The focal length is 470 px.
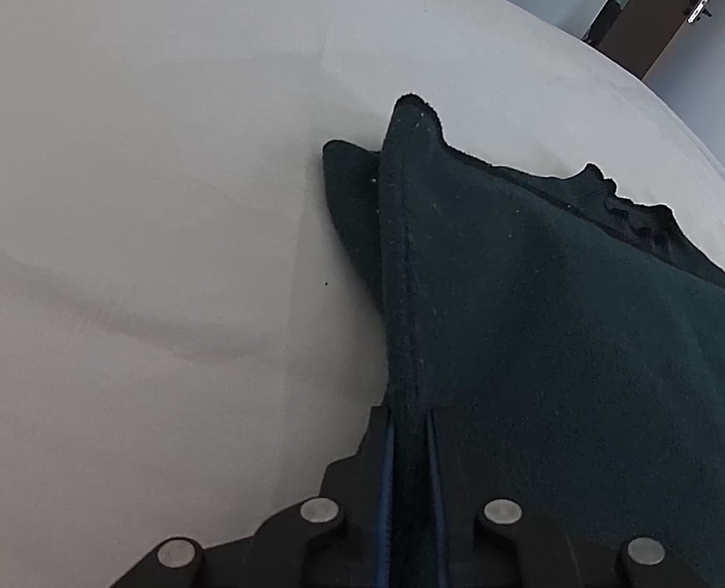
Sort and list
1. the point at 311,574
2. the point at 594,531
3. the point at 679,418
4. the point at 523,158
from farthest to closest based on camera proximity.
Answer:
the point at 523,158 > the point at 679,418 > the point at 594,531 > the point at 311,574

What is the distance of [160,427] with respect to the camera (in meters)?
0.125

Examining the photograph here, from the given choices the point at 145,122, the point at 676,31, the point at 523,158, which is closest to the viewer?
the point at 145,122

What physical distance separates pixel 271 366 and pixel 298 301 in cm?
3.1

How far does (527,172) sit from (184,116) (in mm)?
237

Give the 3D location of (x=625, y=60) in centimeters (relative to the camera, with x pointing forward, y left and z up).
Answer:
(199.5, -136.4, 125.5)

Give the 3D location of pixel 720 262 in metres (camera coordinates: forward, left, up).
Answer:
(0.396, -0.377, 0.035)

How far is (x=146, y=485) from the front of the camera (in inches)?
4.41

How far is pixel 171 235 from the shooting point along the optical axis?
17.2cm

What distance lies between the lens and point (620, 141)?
51.5cm

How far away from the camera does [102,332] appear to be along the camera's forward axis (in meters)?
0.136

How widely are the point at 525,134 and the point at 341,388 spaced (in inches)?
12.38

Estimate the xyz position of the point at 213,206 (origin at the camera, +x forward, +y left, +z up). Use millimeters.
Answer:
(189, 63, 36)

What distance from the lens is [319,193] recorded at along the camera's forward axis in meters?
0.220

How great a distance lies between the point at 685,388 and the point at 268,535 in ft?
0.658

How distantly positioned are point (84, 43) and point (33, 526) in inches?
11.53

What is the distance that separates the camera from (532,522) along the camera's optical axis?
6.9 centimetres

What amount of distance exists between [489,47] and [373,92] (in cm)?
34.1

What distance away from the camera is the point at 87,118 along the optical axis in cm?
19.8

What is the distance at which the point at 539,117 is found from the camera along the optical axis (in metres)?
0.429

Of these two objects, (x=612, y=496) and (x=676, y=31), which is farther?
(x=676, y=31)

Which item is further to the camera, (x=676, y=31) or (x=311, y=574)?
(x=676, y=31)

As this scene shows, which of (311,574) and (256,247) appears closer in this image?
(311,574)
